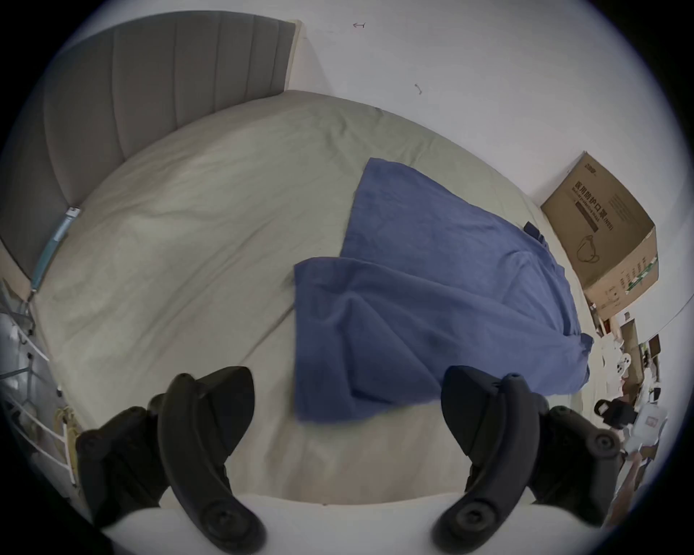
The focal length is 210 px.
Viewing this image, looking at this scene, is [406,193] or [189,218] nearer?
[189,218]

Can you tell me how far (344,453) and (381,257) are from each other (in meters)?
0.182

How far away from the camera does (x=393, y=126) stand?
55.2cm

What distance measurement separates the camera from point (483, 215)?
36.0 cm

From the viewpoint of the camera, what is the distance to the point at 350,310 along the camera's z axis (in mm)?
169

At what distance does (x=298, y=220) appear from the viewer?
0.214 meters

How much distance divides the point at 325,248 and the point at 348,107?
0.700 meters

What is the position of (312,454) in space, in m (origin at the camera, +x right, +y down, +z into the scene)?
(-0.024, 0.121, 0.106)

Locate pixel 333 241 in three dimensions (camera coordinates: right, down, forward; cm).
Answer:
(-1.5, -3.9, 21.0)

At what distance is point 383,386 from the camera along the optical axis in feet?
0.464

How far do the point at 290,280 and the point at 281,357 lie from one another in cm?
6.6

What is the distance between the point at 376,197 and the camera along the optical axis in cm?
27.0

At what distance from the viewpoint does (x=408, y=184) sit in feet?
1.051

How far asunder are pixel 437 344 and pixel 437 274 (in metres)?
0.084

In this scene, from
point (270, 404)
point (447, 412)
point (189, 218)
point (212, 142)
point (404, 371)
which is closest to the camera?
point (447, 412)

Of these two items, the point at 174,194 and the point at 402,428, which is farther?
the point at 174,194

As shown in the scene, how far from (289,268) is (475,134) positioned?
105.9cm

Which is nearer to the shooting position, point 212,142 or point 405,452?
point 405,452

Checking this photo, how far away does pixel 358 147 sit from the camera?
36.1cm

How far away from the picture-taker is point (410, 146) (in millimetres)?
460

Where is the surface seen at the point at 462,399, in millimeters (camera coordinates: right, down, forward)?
(52, 55, 73)

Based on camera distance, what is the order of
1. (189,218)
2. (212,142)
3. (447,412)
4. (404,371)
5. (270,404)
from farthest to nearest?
1. (212,142)
2. (189,218)
3. (404,371)
4. (270,404)
5. (447,412)

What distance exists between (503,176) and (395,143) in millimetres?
753
